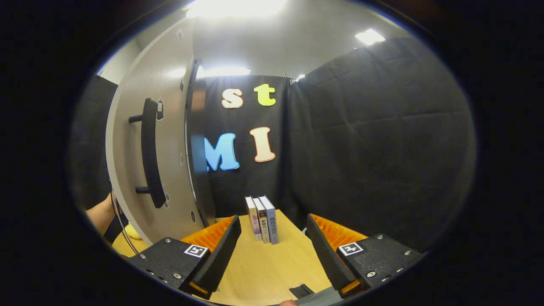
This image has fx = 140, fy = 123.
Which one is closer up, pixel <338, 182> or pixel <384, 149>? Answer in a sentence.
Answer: In this photo, of pixel <338, 182> and pixel <384, 149>, the one closer to the camera is pixel <384, 149>.
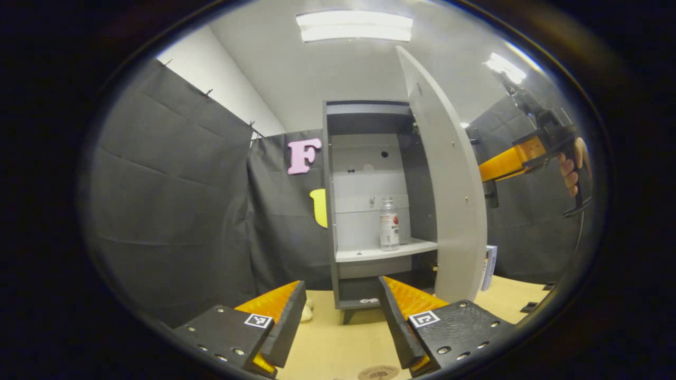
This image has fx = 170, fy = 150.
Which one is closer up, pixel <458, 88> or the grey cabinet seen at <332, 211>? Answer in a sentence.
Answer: In this photo, of pixel <458, 88> and the grey cabinet seen at <332, 211>, the one closer to the camera is the grey cabinet seen at <332, 211>.
